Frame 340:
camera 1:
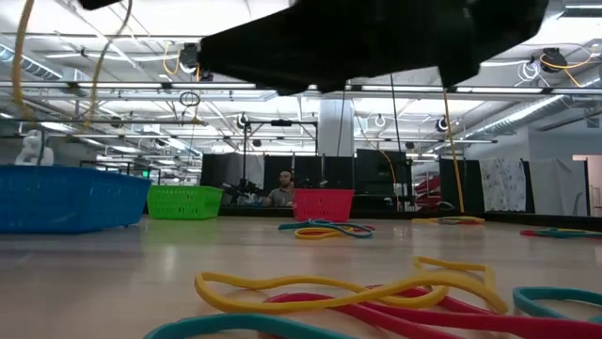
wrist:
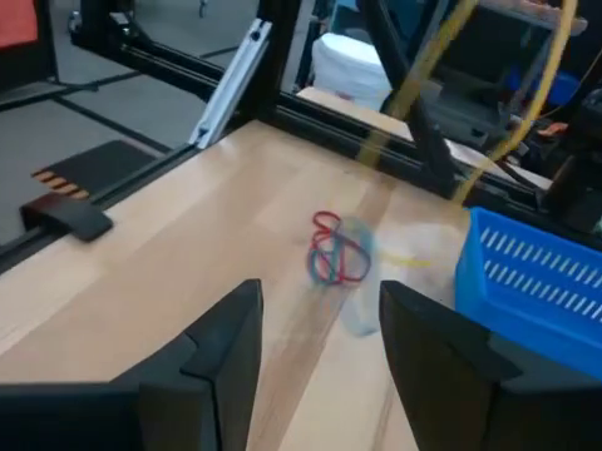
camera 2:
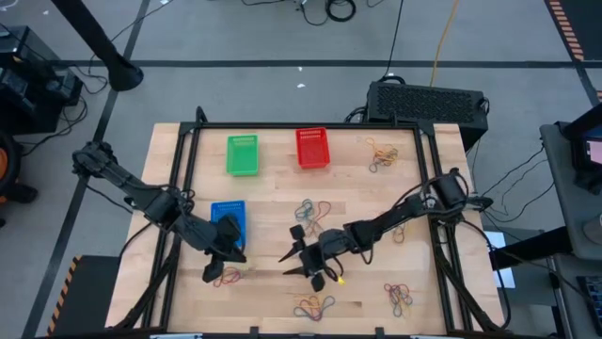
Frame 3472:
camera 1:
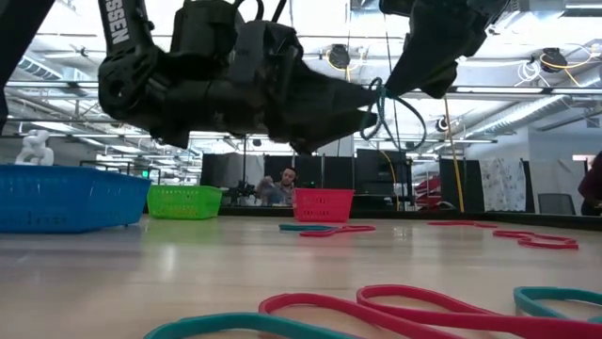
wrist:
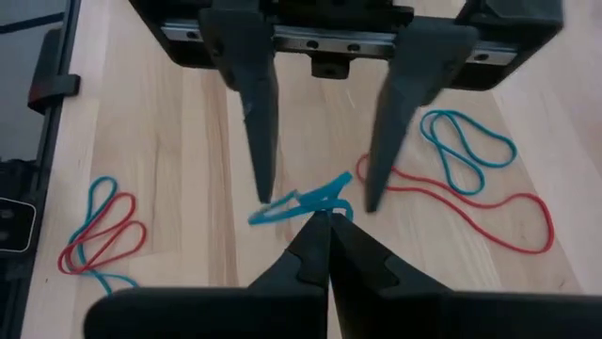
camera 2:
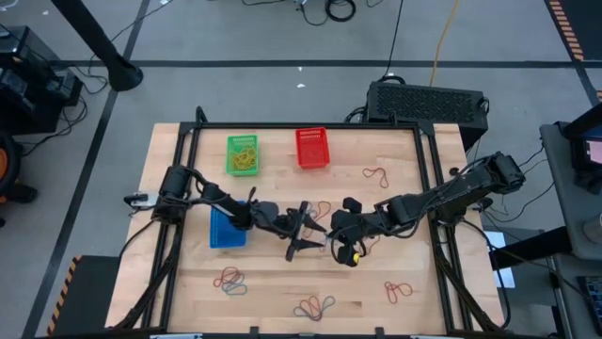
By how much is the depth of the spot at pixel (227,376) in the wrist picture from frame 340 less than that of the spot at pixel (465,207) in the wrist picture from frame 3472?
16 cm
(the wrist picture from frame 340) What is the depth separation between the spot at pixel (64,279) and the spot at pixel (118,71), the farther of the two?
237 cm
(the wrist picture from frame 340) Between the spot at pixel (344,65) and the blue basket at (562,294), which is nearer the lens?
the blue basket at (562,294)
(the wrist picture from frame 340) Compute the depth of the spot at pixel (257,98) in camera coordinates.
47 cm
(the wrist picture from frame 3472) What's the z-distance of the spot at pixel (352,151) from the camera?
26 cm
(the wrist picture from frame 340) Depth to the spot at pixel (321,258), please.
31 cm
